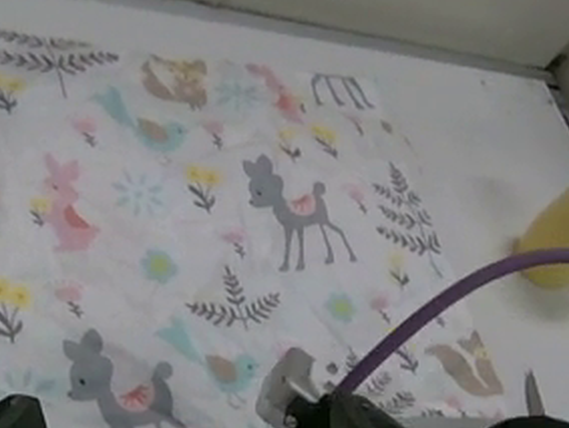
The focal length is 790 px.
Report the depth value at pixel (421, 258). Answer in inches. 27.2
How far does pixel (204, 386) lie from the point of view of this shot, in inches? 20.1
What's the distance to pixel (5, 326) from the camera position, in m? 0.465
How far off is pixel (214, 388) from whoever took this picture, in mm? 514
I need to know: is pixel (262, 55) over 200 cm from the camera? no
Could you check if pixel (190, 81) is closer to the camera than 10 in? no
